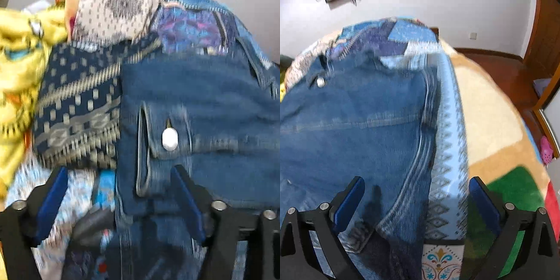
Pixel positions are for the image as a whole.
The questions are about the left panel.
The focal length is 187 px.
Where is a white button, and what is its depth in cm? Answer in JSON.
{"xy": [169, 139], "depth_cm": 17.9}
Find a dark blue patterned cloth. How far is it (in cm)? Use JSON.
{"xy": [79, 110], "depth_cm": 23.6}
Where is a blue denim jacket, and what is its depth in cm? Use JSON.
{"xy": [225, 113], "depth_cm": 20.8}
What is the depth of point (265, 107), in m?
0.23
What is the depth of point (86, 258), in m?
0.16
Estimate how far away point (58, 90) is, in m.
0.25
